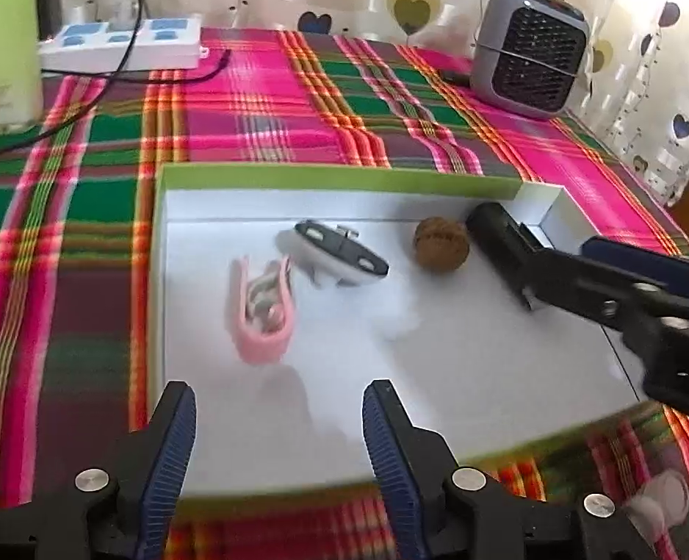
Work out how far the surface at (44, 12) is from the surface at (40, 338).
Around 30.2cm.
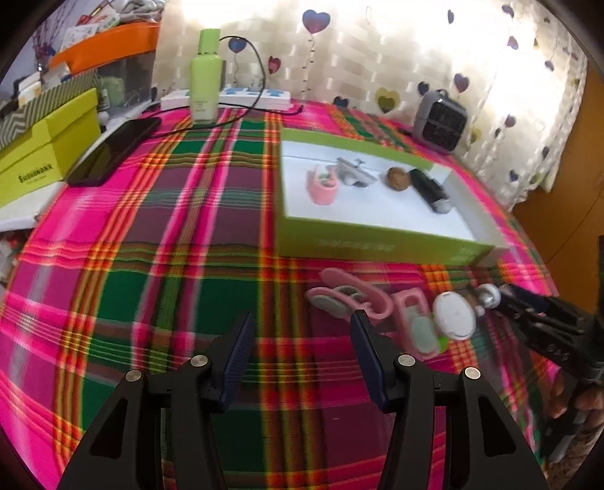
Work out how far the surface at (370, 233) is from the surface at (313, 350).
Around 8.0cm.
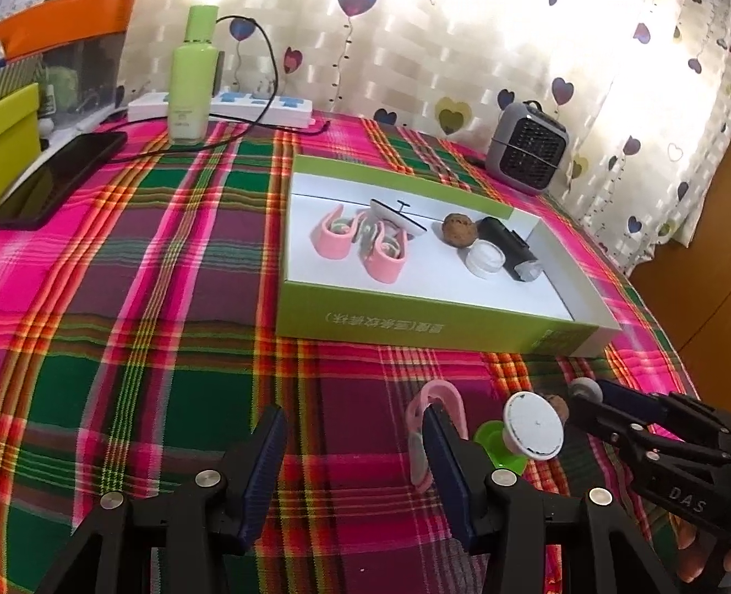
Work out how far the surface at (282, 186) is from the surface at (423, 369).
Around 18.7cm.
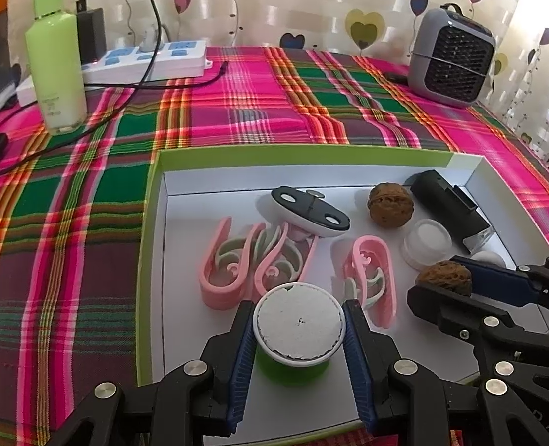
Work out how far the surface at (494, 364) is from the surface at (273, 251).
Around 10.7cm.
